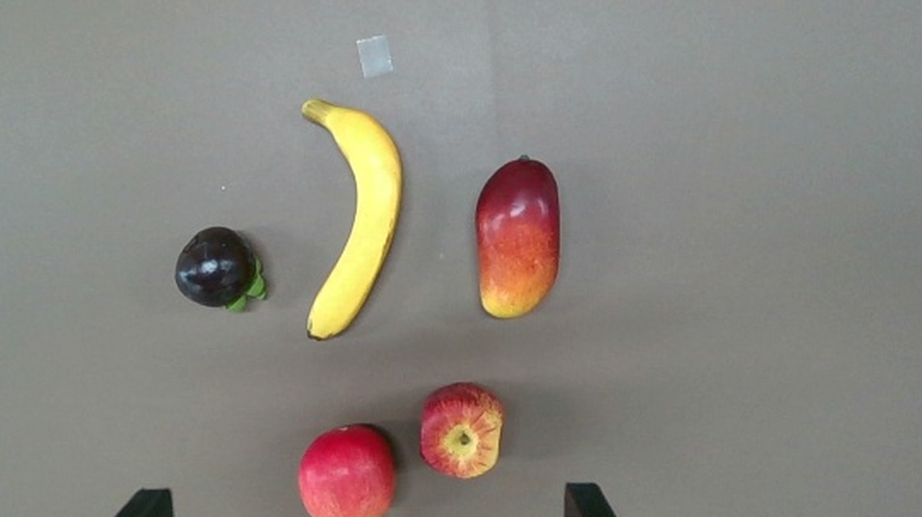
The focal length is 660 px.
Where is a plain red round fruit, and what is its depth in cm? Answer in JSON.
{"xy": [347, 466], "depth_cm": 50.3}
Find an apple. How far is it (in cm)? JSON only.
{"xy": [465, 413], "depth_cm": 49.3}
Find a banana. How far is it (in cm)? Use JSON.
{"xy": [366, 145], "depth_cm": 50.7}
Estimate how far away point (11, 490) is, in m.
0.585
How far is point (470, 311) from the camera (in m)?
0.544
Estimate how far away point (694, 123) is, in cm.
51.5
